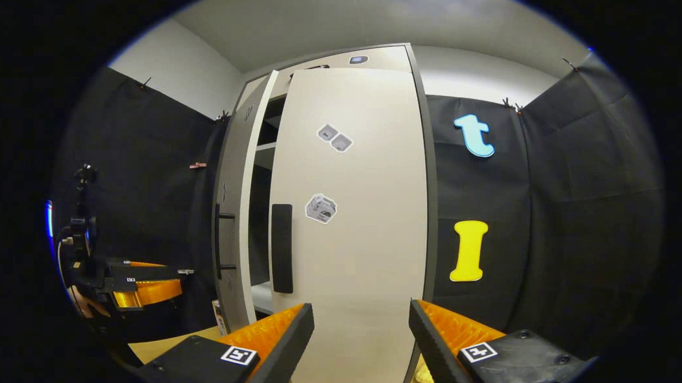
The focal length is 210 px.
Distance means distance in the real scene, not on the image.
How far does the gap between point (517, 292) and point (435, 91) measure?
1.306 meters

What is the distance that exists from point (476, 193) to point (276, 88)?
2.889 ft

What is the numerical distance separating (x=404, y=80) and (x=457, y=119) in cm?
67.6

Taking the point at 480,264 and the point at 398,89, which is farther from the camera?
the point at 480,264

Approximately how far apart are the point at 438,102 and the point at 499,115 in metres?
0.347

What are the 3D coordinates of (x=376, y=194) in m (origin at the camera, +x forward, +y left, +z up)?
(0.328, -0.057, -0.005)

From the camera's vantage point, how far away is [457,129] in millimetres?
849

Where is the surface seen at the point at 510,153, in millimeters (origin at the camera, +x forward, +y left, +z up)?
(728, -791, 232)

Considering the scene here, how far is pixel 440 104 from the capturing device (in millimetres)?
913

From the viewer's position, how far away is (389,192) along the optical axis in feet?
1.065

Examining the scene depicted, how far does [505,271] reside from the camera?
635mm

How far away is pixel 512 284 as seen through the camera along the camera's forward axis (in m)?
0.603

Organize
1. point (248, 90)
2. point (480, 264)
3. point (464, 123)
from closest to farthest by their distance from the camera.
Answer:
1. point (248, 90)
2. point (480, 264)
3. point (464, 123)

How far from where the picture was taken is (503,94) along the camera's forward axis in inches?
33.39

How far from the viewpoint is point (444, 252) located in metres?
0.762

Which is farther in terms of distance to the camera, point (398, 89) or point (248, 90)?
point (248, 90)

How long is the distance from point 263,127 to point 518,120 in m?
1.196

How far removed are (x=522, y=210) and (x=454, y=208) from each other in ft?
1.133

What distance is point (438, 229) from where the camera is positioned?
792 millimetres

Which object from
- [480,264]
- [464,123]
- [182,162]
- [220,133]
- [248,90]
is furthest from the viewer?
[220,133]

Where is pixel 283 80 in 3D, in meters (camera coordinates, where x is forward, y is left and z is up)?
(0.519, 0.176, 0.380)

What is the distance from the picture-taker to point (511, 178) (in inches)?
27.83

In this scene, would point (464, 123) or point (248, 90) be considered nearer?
point (248, 90)
